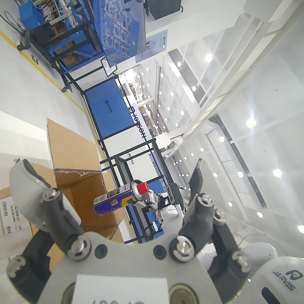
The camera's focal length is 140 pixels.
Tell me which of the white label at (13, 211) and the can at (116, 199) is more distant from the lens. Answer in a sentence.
In this photo, of the white label at (13, 211) and the can at (116, 199), the more distant one is the can.
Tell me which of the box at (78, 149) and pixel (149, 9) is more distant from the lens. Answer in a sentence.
In this photo, of the box at (78, 149) and pixel (149, 9), the more distant one is pixel (149, 9).
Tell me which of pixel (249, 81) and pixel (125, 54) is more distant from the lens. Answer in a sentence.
In this photo, of pixel (249, 81) and pixel (125, 54), the more distant one is pixel (249, 81).
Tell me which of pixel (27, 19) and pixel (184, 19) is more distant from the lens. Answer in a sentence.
In this photo, of pixel (27, 19) and pixel (184, 19), the more distant one is pixel (184, 19).
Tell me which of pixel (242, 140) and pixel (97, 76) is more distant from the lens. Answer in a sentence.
In this photo, of pixel (242, 140) and pixel (97, 76), the more distant one is pixel (242, 140).
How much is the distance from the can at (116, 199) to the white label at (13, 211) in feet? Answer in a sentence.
Taking depth into account, the can at (116, 199) and the white label at (13, 211) are 0.8 feet apart.
